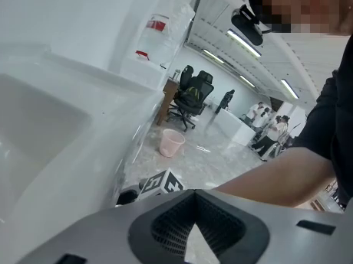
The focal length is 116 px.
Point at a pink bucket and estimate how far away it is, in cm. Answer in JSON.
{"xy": [171, 141], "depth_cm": 121.2}
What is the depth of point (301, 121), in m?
4.535
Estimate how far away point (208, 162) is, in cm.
176.7
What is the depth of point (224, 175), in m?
1.680
